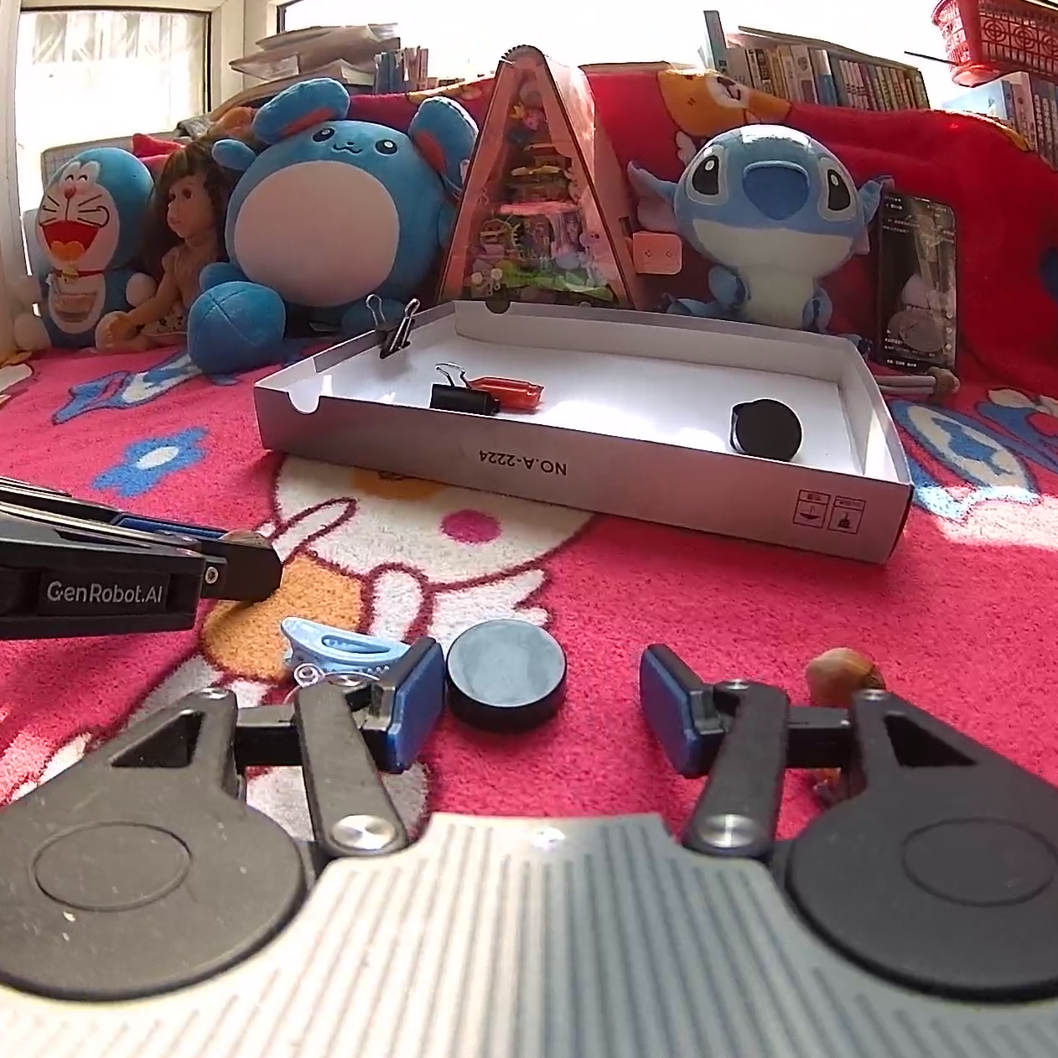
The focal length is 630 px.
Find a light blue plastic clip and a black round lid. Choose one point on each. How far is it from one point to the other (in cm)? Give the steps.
Light blue plastic clip: pixel (339, 642), depth ≈ 16.6 cm
Black round lid: pixel (505, 671), depth ≈ 15.7 cm
Difference in the image plane ≈ 4.8 cm
Depth difference = 16.6 - 15.7 = 0.9 cm
Distance = sqrt(difference in the image plane^2 + depth difference^2) = sqrt(4.8^2 + 0.9^2) = 4.9 cm
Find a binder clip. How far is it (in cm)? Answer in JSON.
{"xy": [396, 330], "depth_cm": 38.9}
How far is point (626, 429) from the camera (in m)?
0.32
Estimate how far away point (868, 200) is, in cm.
42.6
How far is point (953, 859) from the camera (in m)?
0.04
